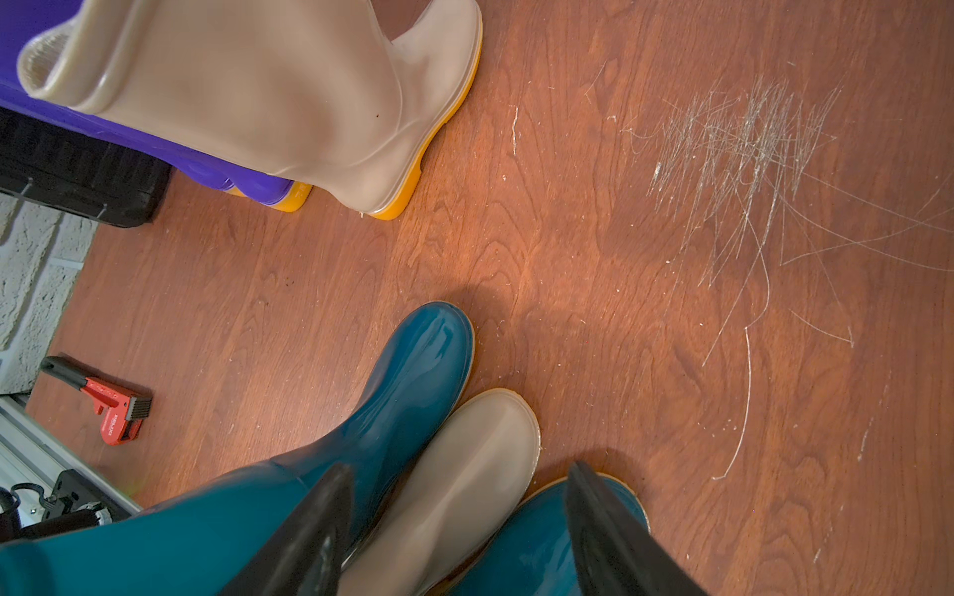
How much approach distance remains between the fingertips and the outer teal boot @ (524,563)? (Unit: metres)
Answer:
0.070
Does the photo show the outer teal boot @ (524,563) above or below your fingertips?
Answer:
below
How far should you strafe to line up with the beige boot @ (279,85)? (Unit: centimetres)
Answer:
left by 11.0
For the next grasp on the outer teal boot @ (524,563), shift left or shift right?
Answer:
right
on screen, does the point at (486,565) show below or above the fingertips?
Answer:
below
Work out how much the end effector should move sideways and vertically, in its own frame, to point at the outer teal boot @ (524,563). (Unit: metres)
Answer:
right by 0.045, down by 0.179
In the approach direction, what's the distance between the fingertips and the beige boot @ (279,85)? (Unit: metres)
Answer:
0.168
